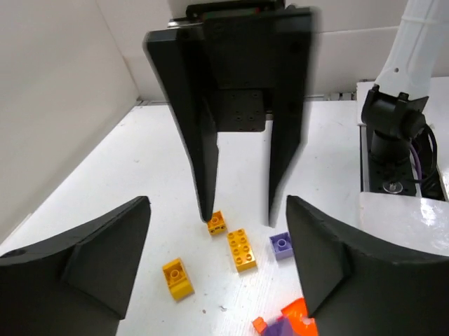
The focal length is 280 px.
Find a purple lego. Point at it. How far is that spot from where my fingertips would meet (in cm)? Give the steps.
Where the fingertips would meet: at (215, 201), depth ≈ 14.9 cm
Purple lego: at (281, 241), depth ≈ 43.1 cm
Forward = object depth - fingertip depth = 43.1 - 14.9 = 28.2 cm
Right of the fingertips ≈ 9.3 cm
Down from the fingertips ≈ 9.4 cm
Distance = √(forward² + right² + down²) = √(28.2² + 9.3² + 9.4²) = 31.1 cm
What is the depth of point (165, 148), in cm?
71.8
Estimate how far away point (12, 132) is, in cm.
61.7
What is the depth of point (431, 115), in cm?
58.7
